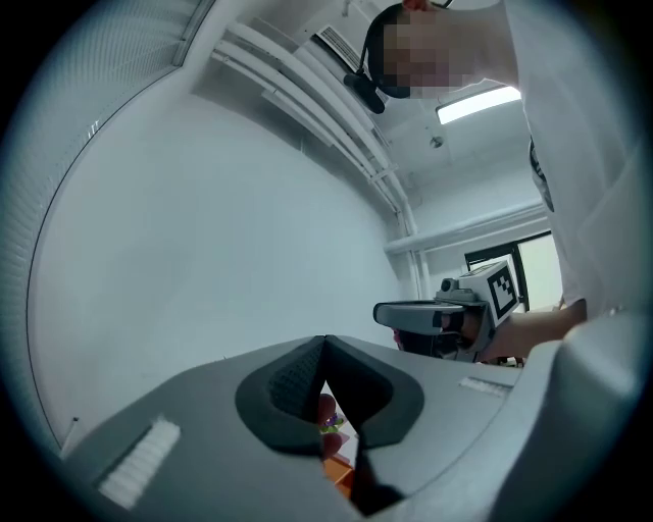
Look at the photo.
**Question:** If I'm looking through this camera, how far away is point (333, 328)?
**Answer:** Approximately 899 mm.

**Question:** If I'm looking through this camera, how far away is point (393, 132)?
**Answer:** Approximately 1202 mm.

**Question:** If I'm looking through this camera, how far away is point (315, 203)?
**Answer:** Approximately 1026 mm.

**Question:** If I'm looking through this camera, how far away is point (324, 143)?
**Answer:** Approximately 1102 mm.

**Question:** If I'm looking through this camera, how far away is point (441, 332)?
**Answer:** Approximately 123 mm.

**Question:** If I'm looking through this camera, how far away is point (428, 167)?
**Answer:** Approximately 1554 mm.

